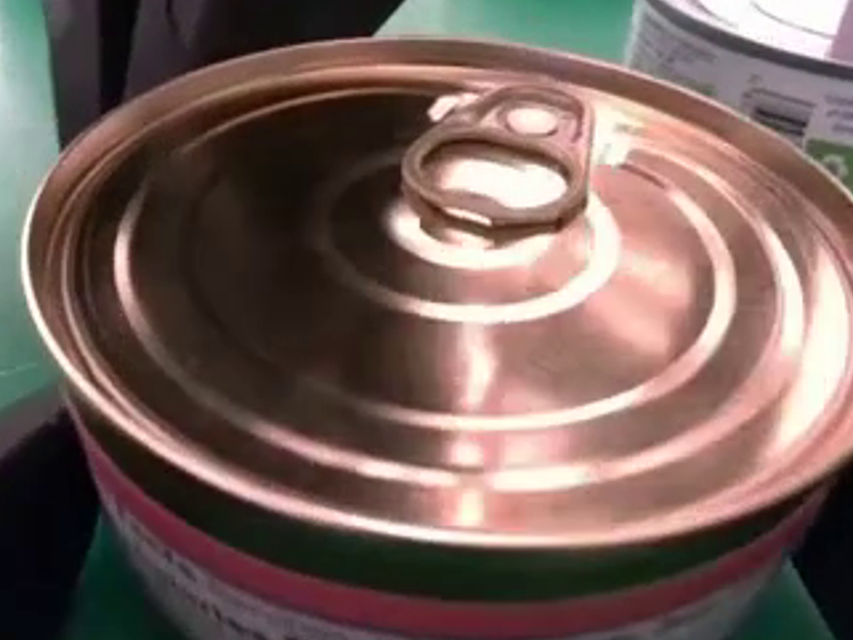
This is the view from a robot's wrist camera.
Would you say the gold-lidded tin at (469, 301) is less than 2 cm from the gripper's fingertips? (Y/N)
N
